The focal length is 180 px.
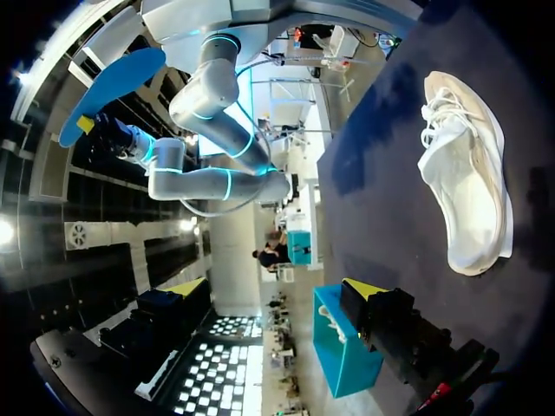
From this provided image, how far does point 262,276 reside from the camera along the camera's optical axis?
7.00 meters

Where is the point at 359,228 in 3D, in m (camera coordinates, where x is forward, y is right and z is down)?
(0.575, 0.282, 0.055)

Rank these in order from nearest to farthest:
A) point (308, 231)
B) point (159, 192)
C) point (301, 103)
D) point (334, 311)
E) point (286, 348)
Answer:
1. point (159, 192)
2. point (334, 311)
3. point (308, 231)
4. point (301, 103)
5. point (286, 348)

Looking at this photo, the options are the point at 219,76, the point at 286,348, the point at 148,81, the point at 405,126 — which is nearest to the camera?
the point at 405,126

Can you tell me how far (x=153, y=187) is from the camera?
0.41 m

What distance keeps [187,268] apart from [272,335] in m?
4.50

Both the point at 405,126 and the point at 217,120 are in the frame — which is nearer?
the point at 405,126

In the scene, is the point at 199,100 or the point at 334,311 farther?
the point at 334,311

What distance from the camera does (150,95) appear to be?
3.71 meters

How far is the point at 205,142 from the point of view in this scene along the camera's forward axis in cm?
185.8

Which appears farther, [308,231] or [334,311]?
[308,231]

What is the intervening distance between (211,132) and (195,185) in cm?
15.2

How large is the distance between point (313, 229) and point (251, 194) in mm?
1043

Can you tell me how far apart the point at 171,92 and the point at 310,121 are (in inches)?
197.85

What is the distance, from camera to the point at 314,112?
9.443 feet

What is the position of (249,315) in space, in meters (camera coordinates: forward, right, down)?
(7.033, -1.159, 4.515)

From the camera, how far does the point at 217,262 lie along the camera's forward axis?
23.412 feet

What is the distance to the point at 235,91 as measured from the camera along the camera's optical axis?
0.37 meters

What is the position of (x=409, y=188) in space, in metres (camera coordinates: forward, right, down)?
(0.317, 0.288, -0.051)

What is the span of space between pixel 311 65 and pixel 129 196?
17.141ft

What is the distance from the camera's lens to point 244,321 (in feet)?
22.31

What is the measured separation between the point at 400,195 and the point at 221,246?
737.5cm

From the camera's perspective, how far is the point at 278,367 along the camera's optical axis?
544.9 centimetres
